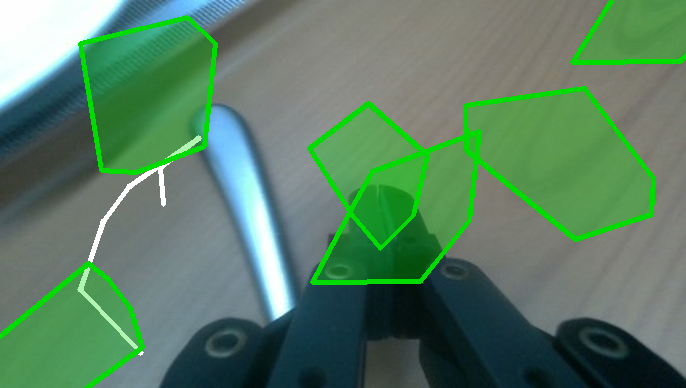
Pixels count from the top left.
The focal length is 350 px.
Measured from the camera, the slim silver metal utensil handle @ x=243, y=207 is 112 millimeters away.
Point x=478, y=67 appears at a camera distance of 148 millimeters.
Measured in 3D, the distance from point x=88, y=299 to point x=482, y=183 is 130 millimeters.
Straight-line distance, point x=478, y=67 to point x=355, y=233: 107 millimeters.
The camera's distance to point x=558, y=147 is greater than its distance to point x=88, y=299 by 38 millimeters.
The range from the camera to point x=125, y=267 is 103 millimeters.
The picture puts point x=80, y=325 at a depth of 96 millimeters.
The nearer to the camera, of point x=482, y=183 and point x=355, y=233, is point x=355, y=233.
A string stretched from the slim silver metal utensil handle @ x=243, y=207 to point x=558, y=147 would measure 121 millimeters.
